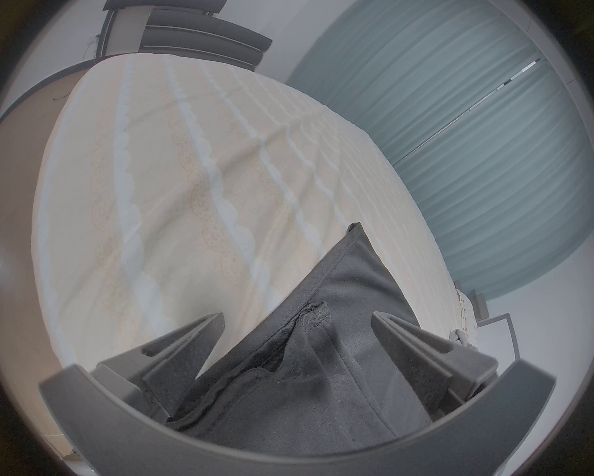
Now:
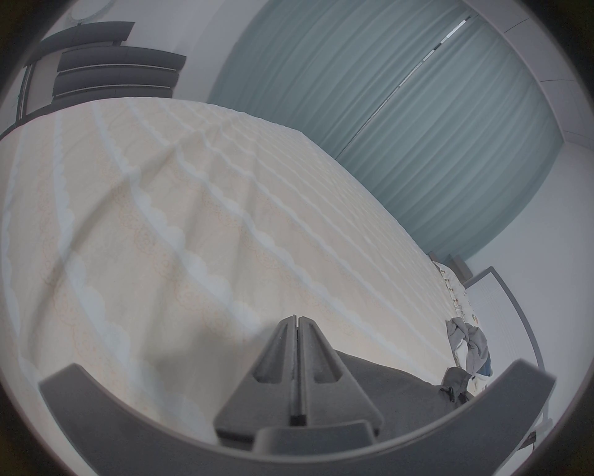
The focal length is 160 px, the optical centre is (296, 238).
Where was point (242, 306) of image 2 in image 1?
[337, 206]
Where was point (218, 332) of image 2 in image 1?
[328, 209]
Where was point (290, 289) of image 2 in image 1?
[357, 215]
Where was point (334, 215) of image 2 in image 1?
[385, 198]
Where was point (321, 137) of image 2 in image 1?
[385, 142]
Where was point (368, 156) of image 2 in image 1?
[424, 171]
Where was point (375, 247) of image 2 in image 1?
[408, 234]
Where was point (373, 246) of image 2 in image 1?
[407, 233]
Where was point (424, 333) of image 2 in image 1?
[430, 312]
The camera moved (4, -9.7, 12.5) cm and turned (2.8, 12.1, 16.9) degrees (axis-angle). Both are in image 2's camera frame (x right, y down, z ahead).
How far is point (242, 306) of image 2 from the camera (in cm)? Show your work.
In image 1: (337, 206)
Lens distortion: small
Without the rotation = (337, 206) rotated by (-2.8, -12.1, -16.9) degrees = (293, 209)
Parallax in y = 209 - 306 = -97 px
Pixels from centre = 209 - 238 = -29 px
Depth = (focal length * move down - pixels from centre * move ahead) / parallax = (160 * (-9.7) - (-29) * 12.5) / (-97) = (-1552 - (-362.5)) / (-97) = -1189.5 / (-97) = 12.3 cm
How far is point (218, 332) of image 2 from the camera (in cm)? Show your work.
In image 1: (328, 209)
Lens distortion: too large to triangulate
Estimated depth: about 9.4 cm
